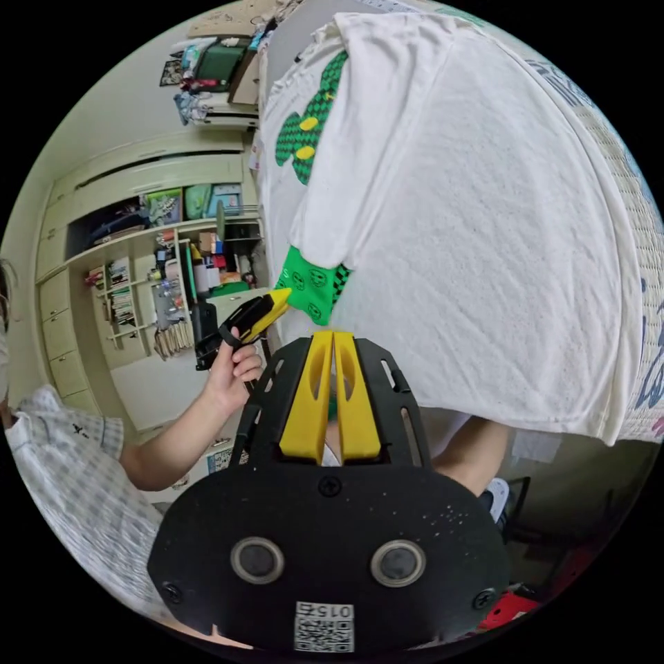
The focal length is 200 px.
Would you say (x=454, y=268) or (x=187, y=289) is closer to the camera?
(x=454, y=268)

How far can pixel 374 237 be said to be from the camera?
228 mm

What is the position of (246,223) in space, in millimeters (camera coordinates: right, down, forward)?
(-998, -1301, 1868)

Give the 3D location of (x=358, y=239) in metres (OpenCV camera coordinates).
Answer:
(0.031, -0.133, 0.244)

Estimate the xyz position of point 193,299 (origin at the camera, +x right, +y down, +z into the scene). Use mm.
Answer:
(-1581, -432, 1840)

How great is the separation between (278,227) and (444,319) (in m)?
0.43

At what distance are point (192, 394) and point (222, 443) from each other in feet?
3.64

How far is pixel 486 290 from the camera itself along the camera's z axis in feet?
0.47

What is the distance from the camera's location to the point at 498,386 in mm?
156

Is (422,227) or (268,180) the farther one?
(268,180)

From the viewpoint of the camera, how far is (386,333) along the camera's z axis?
0.847 feet

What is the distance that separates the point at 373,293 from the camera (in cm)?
25.7

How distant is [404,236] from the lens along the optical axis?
19.5 cm

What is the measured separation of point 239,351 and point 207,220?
90.93 inches

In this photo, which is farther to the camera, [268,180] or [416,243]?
[268,180]

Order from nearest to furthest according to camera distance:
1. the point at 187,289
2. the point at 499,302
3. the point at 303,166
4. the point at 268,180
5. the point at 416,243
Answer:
the point at 499,302, the point at 416,243, the point at 303,166, the point at 268,180, the point at 187,289

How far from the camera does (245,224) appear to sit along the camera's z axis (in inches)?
73.44

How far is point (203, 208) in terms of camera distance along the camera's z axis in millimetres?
1664

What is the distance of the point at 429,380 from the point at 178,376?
126.50 inches

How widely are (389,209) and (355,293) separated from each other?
12.7cm

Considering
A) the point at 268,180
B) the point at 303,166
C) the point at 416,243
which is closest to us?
the point at 416,243

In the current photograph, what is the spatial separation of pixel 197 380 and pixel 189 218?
7.222 feet

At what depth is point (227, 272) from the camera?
7.162ft
